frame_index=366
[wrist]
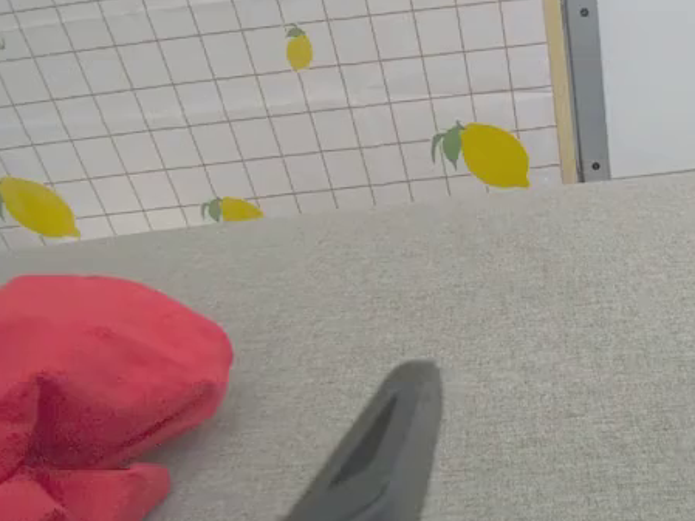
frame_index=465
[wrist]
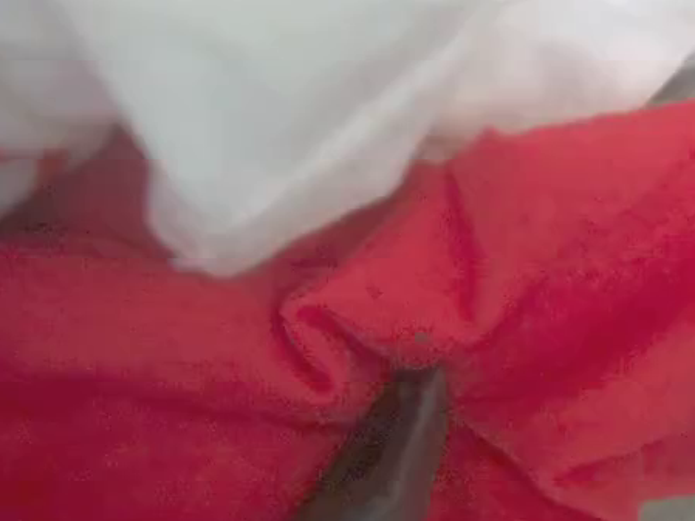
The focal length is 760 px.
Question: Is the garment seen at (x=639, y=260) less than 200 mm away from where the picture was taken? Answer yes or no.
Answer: yes

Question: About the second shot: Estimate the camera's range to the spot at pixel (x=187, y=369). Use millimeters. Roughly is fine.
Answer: 100 mm

